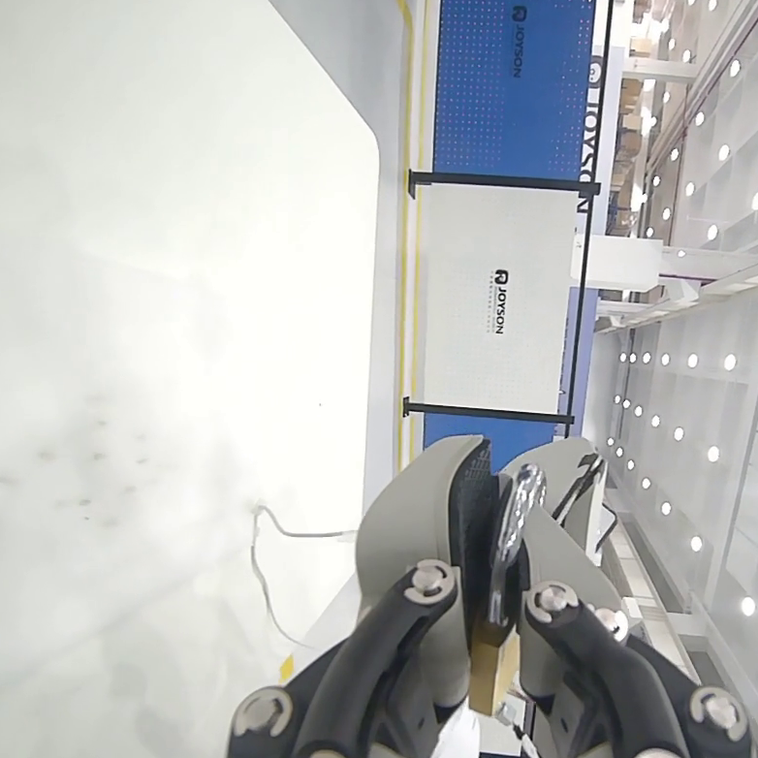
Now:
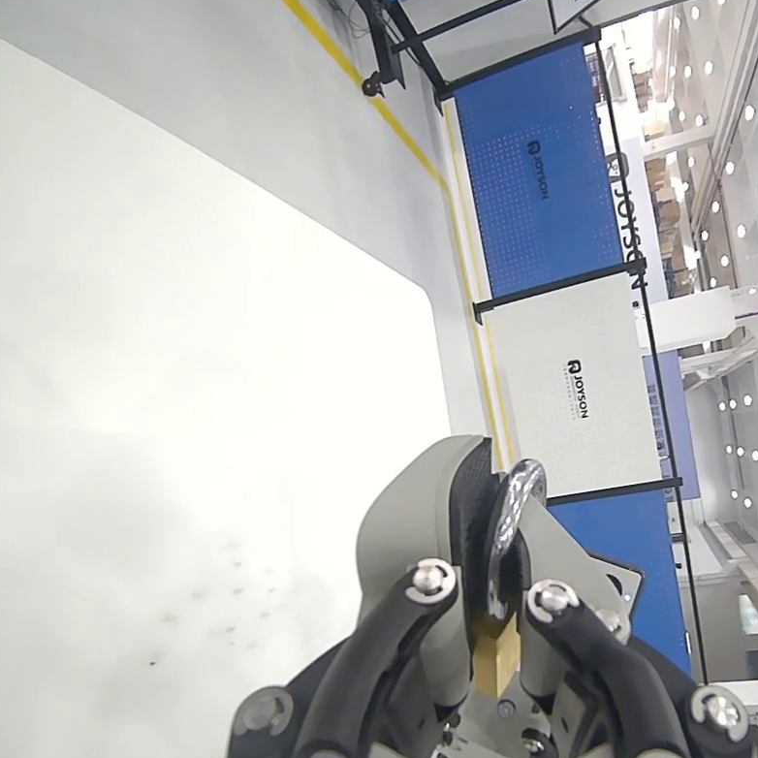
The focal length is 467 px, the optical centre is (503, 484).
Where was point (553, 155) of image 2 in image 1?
[537, 31]
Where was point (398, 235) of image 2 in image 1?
[341, 57]
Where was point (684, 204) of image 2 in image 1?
[647, 139]
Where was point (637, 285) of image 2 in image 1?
[582, 210]
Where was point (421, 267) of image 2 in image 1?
[359, 105]
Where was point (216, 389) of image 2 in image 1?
[103, 187]
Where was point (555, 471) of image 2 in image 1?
[457, 381]
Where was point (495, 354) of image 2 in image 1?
[422, 236]
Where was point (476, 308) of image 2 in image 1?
[412, 177]
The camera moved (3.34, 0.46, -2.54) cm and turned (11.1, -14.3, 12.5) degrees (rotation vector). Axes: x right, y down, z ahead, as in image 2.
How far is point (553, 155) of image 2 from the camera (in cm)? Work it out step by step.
In image 1: (537, 31)
Lens distortion: too large to triangulate
Depth ≈ 279.7 cm
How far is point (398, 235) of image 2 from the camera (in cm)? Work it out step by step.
In image 1: (341, 57)
Lens distortion: too large to triangulate
Depth ≈ 215.1 cm
